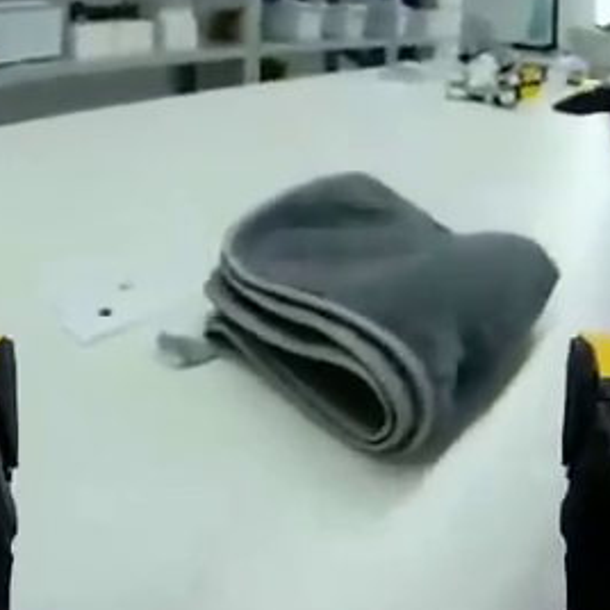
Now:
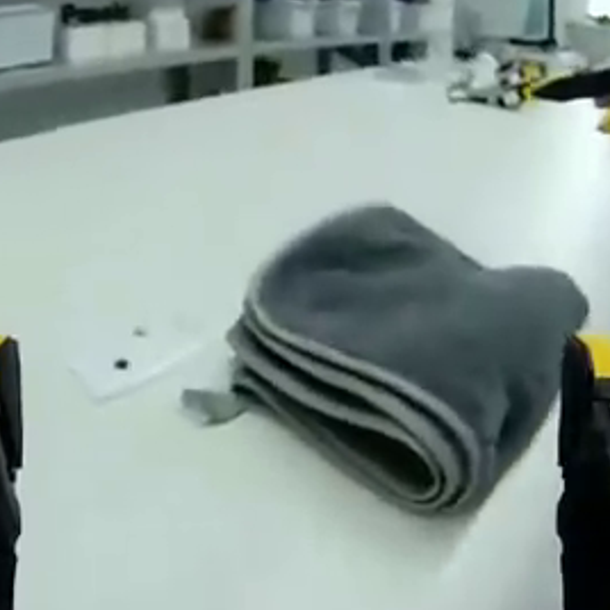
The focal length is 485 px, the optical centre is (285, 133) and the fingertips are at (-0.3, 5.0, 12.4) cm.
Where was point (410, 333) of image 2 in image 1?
[374, 280]
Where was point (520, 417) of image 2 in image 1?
[481, 367]
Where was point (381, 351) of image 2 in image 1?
[343, 293]
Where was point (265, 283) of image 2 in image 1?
[239, 236]
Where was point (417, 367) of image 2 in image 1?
[376, 306]
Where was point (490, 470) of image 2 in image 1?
[445, 413]
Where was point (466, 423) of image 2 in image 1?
[418, 359]
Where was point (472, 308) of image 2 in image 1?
[436, 262]
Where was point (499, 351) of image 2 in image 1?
[458, 298]
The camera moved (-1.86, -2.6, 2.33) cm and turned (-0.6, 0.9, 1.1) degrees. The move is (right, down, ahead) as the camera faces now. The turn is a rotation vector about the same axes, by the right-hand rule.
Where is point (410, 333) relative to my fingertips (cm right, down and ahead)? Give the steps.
Match in image 1: (374, 280)
Lens distortion: too large to triangulate
Estimated depth ≈ 21.7 cm
Right of the camera ≈ 6.1 cm
Down from the camera ≈ 9.8 cm
From the fingertips = (right, down, depth) − fingertips = (6.1, 9.8, 21.7) − (-0.3, 5.0, 12.4) = (6.4, 4.8, 9.3) cm
Would closing now pinch that exact spot? no
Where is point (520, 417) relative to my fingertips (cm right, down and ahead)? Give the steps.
Match in image 1: (481, 367)
Lens distortion: too large to triangulate
Estimated depth ≈ 18.3 cm
Right of the camera ≈ 11.3 cm
Down from the camera ≈ 13.7 cm
From the fingertips = (right, down, depth) − fingertips = (11.3, 13.7, 18.3) − (-0.3, 5.0, 12.4) = (11.6, 8.7, 5.9) cm
Would closing now pinch that exact spot? no
